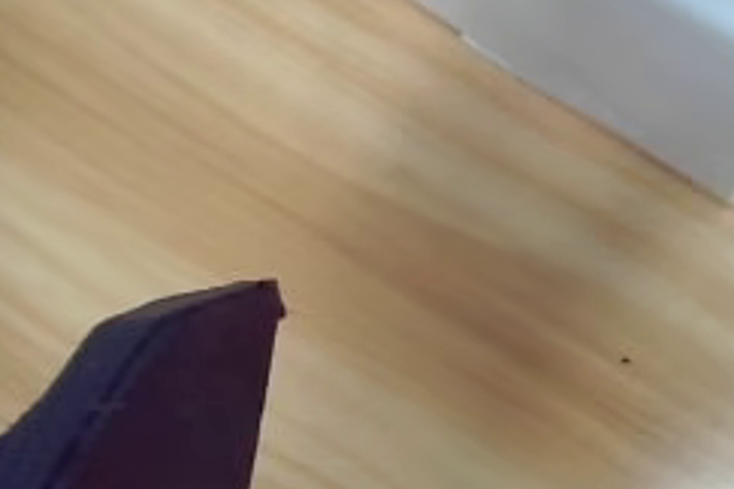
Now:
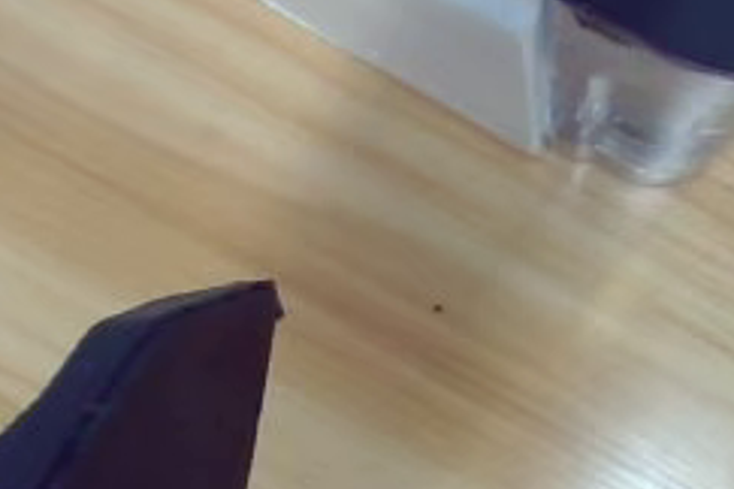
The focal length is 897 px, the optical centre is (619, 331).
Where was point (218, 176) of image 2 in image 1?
[410, 216]
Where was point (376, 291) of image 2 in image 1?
[564, 341]
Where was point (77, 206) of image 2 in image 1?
[267, 243]
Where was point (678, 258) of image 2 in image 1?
out of view
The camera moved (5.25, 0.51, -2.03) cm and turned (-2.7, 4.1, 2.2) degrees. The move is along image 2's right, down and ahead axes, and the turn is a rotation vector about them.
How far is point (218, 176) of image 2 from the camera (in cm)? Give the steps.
Same point in image 1: (410, 216)
Lens distortion: small
With the camera's turn undone = (410, 216) rotated by (2.7, -4.1, -2.2) degrees = (334, 180)
Parallax in x = 334 - 218 = 116 px
Pixels from centre = 334 - 619 = -285 px
Depth = (focal length * move right - pixels from centre * move ahead) / parallax = (897 * 5.25 - (-285) * (-2.03)) / 116 = (4709.25 - 578.55) / 116 = 4130.7 / 116 = 35.6 cm
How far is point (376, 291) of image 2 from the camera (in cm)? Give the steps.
Same point in image 1: (564, 341)
Lens distortion: small
With the camera's turn undone = (564, 341) rotated by (2.7, -4.1, -2.2) degrees = (499, 302)
Parallax in x = 499 - 376 = 123 px
Pixels from centre = 499 - 619 = -120 px
Depth = (focal length * move right - pixels from centre * move ahead) / parallax = (897 * 5.25 - (-120) * (-2.03)) / 123 = (4709.25 - 243.6) / 123 = 4465.65 / 123 = 36.3 cm
